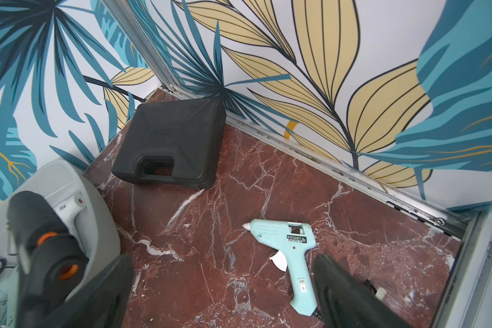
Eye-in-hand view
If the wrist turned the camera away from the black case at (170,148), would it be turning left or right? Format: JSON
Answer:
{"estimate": "right"}
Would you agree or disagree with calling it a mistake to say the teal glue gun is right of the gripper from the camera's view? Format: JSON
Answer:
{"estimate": "disagree"}
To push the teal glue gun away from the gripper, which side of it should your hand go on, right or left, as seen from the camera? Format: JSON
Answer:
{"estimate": "left"}
